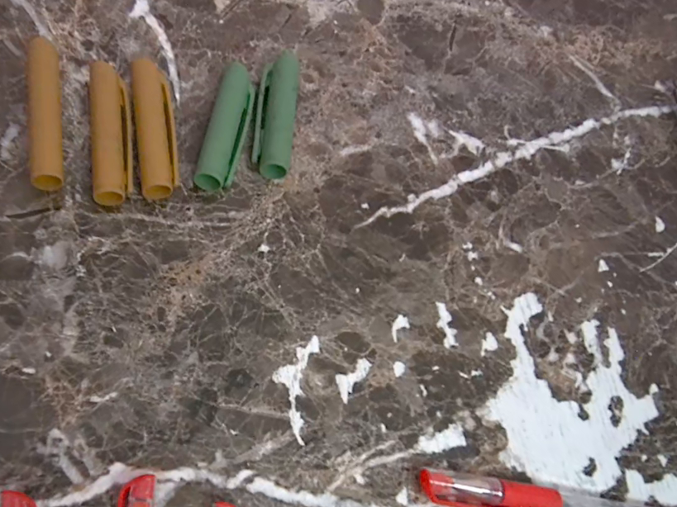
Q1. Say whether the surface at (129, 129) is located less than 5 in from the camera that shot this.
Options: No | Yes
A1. No

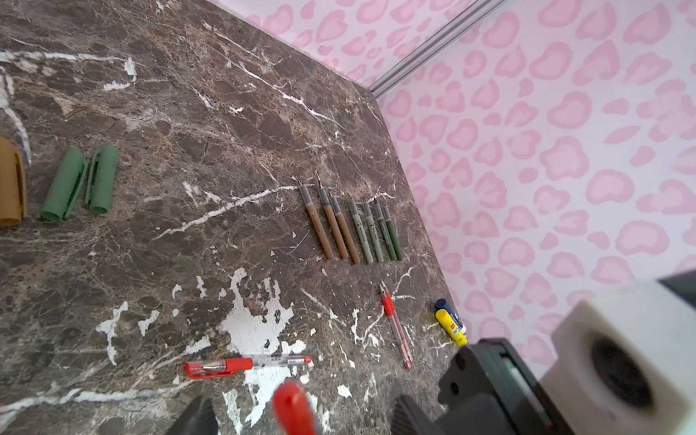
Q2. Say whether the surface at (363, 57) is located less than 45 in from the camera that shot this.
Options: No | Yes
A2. Yes

